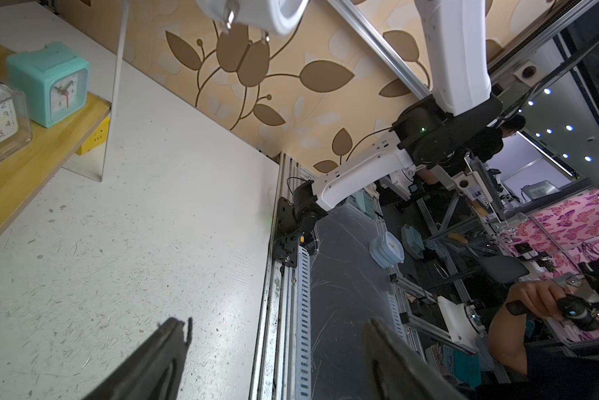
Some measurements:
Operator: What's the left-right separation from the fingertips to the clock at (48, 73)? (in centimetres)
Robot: left 20.9 centimeters
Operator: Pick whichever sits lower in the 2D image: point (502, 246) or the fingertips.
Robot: the fingertips
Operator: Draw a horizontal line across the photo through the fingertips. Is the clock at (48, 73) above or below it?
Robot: above
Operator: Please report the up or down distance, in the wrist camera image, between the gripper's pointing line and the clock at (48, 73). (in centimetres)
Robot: up 9.3 centimeters
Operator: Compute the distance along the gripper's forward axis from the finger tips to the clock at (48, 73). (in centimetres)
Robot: 17.3 centimeters
